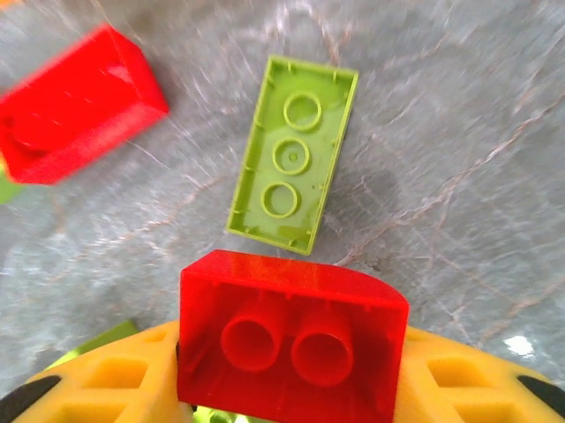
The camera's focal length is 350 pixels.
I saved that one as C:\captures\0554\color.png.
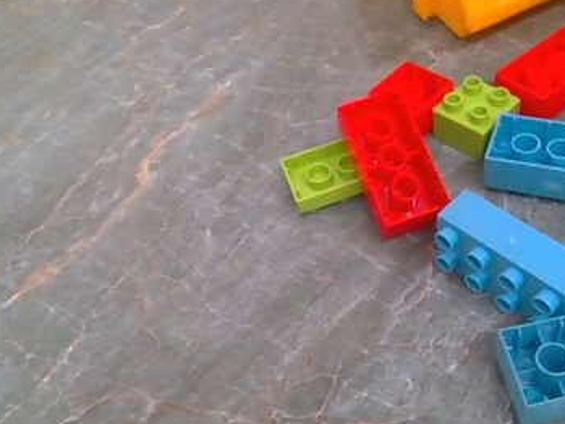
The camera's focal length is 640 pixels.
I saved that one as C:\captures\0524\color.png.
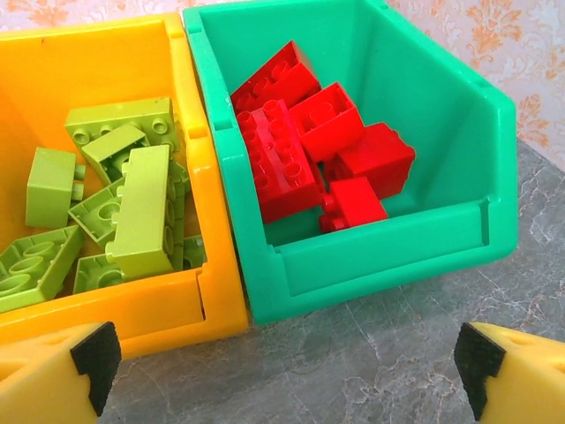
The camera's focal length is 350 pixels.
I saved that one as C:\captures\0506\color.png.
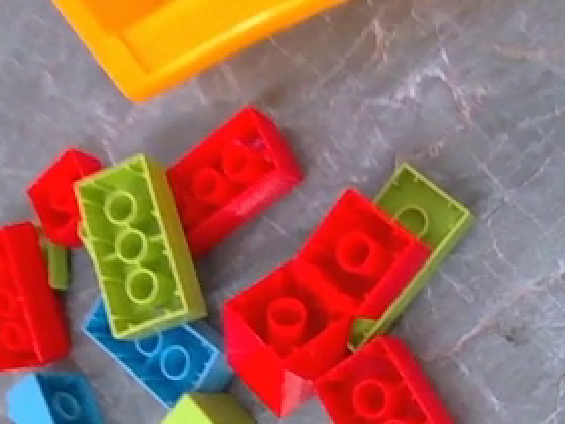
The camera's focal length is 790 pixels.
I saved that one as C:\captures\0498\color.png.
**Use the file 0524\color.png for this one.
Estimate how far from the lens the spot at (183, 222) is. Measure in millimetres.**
329

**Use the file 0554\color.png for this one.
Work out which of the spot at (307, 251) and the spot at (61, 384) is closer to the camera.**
spot at (61, 384)

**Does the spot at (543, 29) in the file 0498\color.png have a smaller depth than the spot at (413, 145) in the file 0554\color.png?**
No

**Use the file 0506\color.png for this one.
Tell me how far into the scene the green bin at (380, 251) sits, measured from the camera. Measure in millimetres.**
140

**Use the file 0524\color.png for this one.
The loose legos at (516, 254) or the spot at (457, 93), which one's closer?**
loose legos at (516, 254)

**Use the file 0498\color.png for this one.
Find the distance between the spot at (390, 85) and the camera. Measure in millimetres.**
310

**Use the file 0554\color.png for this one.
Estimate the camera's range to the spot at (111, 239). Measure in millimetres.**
150

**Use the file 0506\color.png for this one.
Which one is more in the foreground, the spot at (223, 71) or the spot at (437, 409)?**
spot at (437, 409)

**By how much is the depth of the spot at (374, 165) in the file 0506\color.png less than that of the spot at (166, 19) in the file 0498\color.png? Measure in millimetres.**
132

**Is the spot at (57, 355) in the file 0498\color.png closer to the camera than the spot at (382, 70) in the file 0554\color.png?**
No

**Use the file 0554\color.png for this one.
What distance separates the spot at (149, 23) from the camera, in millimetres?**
144

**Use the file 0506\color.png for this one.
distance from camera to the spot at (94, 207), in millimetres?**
193

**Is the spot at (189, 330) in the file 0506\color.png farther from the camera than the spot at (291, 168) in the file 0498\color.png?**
No

